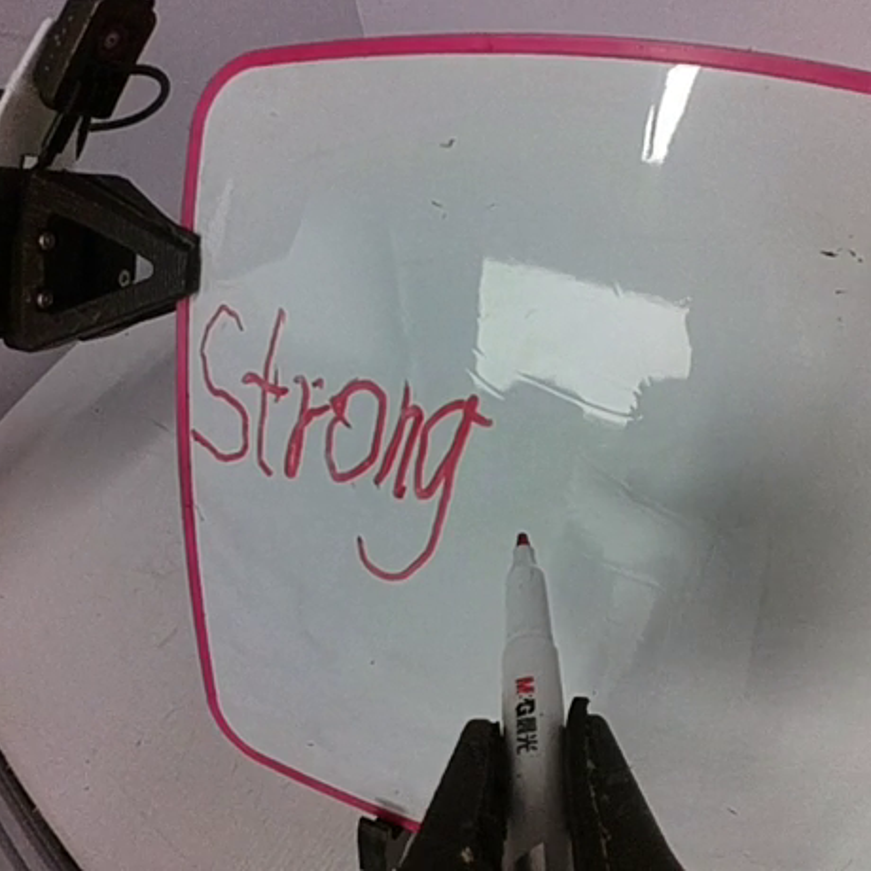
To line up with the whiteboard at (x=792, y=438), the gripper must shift right.
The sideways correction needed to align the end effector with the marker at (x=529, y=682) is 0.1 in left.
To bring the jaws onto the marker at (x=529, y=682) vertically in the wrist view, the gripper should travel 0.3 in up.
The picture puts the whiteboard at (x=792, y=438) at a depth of 6.3 in.
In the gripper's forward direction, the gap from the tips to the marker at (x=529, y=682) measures 0.2 in.
